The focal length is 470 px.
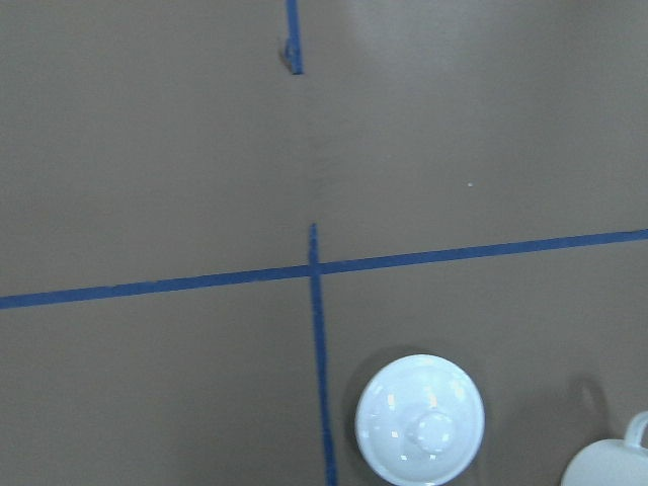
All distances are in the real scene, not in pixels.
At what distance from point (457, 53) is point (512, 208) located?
15.5cm

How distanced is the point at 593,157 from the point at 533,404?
9.37 inches

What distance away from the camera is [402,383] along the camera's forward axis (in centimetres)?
40.2

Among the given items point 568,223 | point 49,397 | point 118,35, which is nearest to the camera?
point 49,397

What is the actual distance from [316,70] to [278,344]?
0.806ft

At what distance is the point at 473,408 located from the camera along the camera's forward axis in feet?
1.33

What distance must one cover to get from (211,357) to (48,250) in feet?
0.52

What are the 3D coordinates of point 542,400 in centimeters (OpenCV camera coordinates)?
(19.5, 13.9, 41.9)

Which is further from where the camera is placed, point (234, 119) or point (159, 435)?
point (234, 119)

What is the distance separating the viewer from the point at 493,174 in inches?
17.02

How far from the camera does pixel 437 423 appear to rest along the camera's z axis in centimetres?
39.8

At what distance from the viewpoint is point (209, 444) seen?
38.4cm

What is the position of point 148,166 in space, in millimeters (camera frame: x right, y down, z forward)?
(-149, -67, 400)

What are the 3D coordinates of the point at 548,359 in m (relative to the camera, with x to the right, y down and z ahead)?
(0.202, 0.103, 0.423)

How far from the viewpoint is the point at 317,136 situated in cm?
41.9

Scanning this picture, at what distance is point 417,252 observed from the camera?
418 millimetres

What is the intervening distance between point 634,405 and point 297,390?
1.014 ft

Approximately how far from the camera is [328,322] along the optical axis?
404 millimetres

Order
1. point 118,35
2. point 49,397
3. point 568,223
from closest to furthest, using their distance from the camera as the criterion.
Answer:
point 49,397, point 118,35, point 568,223

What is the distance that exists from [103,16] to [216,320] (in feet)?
0.93

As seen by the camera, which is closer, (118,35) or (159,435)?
(159,435)

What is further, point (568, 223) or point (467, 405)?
point (568, 223)

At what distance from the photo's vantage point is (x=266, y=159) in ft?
1.35
